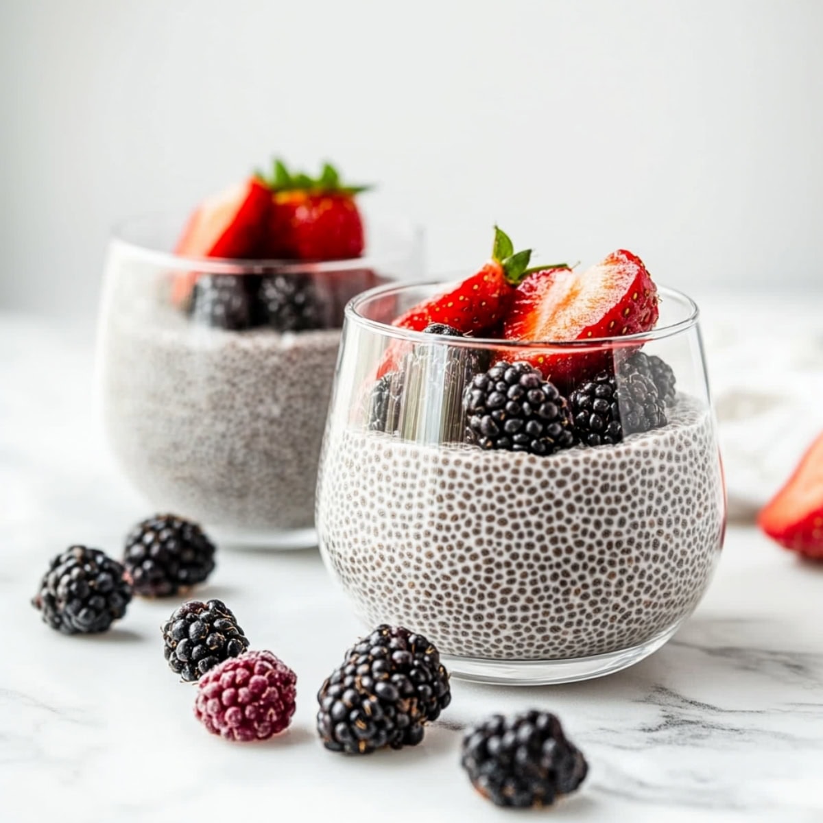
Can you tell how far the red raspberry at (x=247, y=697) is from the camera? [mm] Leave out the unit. 397
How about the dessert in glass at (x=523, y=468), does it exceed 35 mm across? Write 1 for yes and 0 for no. 1
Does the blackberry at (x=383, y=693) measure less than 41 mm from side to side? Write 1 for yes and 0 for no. 1
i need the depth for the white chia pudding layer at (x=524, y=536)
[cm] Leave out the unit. 39.9
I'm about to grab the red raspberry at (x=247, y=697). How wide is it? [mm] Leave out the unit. 22
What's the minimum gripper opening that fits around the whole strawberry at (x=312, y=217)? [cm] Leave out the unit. 2.8
